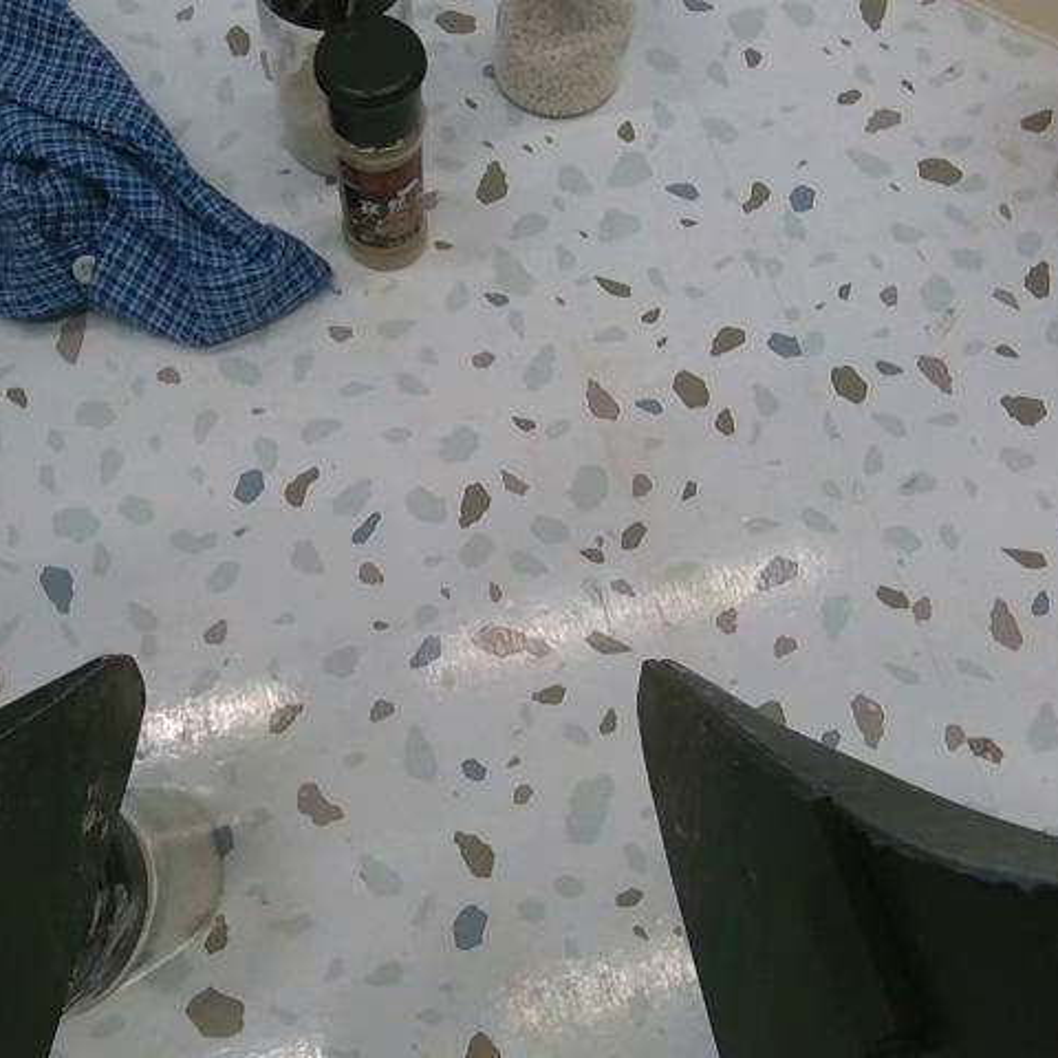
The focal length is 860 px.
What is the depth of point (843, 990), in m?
0.08
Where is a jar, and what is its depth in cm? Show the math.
Position in the image: (560, 49)
Opposite edges: (497, 58), (622, 58)
Apparent size = 622 − 497 = 125 px
Actual size ≈ 5.9 cm
Depth = focal length × actual size ÷ apparent size = 860 × 5.9 ÷ 125 = 40.6 cm
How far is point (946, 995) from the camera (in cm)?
6.2
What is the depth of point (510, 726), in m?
0.34
